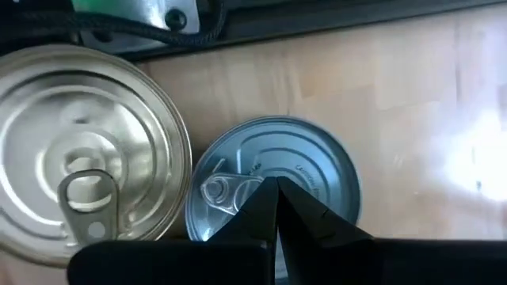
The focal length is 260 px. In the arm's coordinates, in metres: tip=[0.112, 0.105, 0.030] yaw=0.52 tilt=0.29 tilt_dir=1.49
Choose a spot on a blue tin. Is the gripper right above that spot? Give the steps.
Blue tin: at (305, 162)
Spot straight below the gripper: (260, 169)
Gap right in the picture ≈ 0.022 m
Gap up in the picture ≈ 0.006 m
Picture right, in the arm's axes = (cos(yaw), sin(yaw)) = (cos(0.52), sin(0.52)) = (0.868, 0.497)
Picture up, in the arm's axes = (-sin(yaw), cos(yaw)) = (-0.497, 0.868)
Move = gap right · picture right + gap up · picture up = 0.022 · (0.868, 0.497) + 0.006 · (-0.497, 0.868) = (0.016, 0.016) m
Target = tip + move = (0.112, 0.105) + (0.016, 0.016) = (0.128, 0.121) m
Distance to move = √(0.016² + 0.016²) = 0.023 m
Lined up (within 0.02 m)? 0.023 ≥ 0.02, so no
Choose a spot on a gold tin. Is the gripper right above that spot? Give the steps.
Gold tin: at (87, 150)
Spot straight below the gripper: (260, 169)
Gap right in the picture ≈ -0.090 m
Gap up in the picture ≈ 0.014 m
Picture right, in the arm's axes = (cos(yaw), sin(yaw)) = (cos(0.52), sin(0.52)) = (0.868, 0.497)
Picture up, in the arm's axes = (-sin(yaw), cos(yaw)) = (-0.497, 0.868)
Move = gap right · picture right + gap up · picture up = -0.090 · (0.868, 0.497) + 0.014 · (-0.497, 0.868) = (-0.085, -0.033) m
Target = tip + move = (0.112, 0.105) + (-0.085, -0.033) = (0.027, 0.072) m
Distance to move = √((-0.085)² + (-0.033)²) = 0.091 m
Lined up (within 0.02 m)? 0.091 ≥ 0.02, so no
